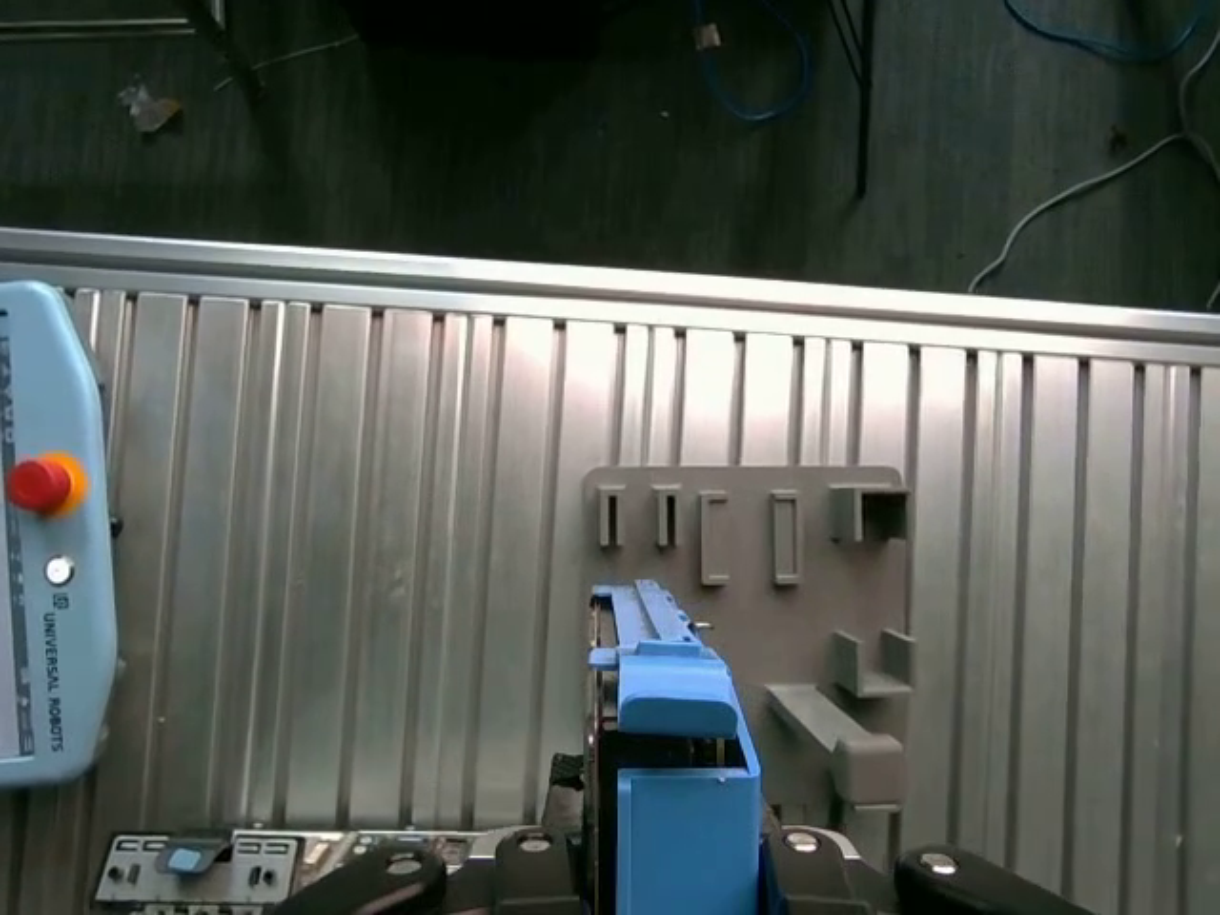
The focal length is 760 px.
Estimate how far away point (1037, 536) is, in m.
0.51
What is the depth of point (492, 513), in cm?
48.8
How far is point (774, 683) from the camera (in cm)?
48.2
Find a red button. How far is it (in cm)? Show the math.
Position in the image: (40, 485)
Edges: (31, 509), (47, 460)
Apparent size = √((47 - 31)² + (509 - 460)²) = 52 px
True size ≈ 2.9 cm
Depth = focal length · true size / apparent size = 760 · 2.9 / 52 = 42.4 cm
